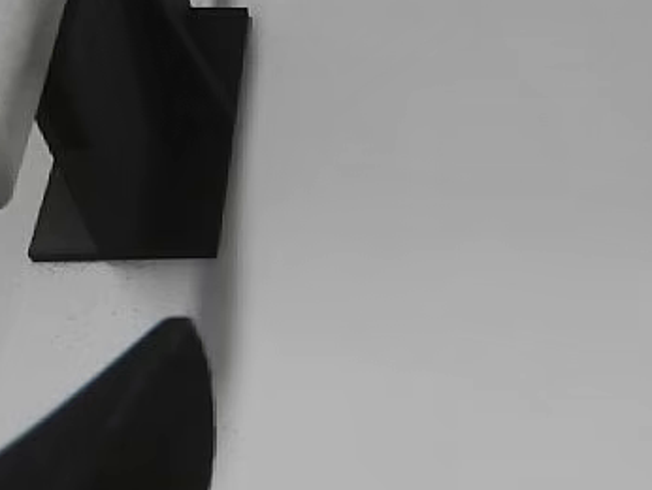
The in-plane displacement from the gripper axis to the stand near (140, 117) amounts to 130 millimetres to the left and 62 millimetres down.
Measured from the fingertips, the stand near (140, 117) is 318 millimetres away.
